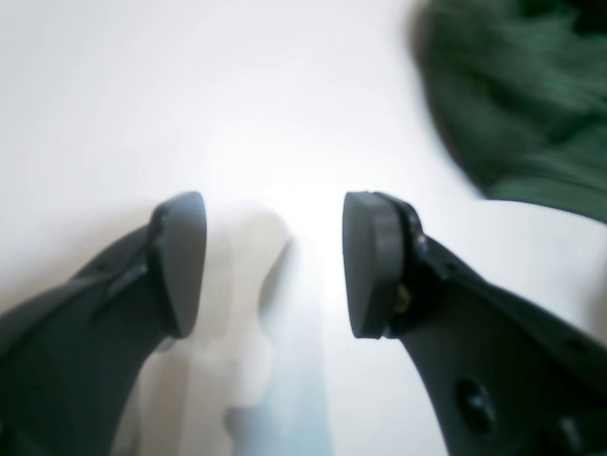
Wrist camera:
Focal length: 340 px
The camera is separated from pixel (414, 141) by 18 cm.
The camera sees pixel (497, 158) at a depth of 19 cm.
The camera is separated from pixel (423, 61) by 18 cm.
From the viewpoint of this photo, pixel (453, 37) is 19 cm away.
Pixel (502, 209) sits 19 cm from the camera.
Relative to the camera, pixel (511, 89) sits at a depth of 19 cm.
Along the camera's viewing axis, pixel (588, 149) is 21 cm out.
